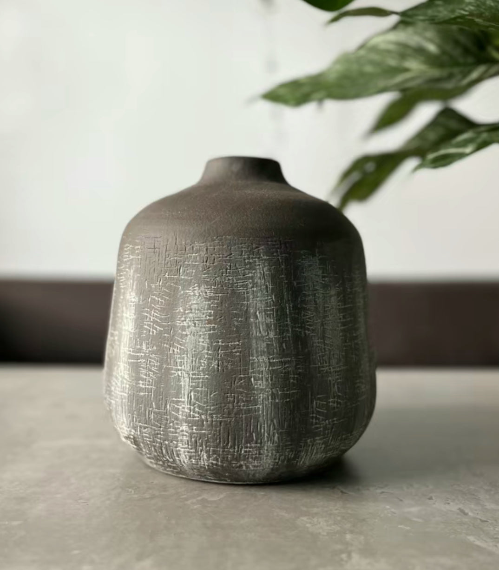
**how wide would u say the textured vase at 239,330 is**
approximately 16.4 cm

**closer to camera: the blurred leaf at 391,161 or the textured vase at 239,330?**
the textured vase

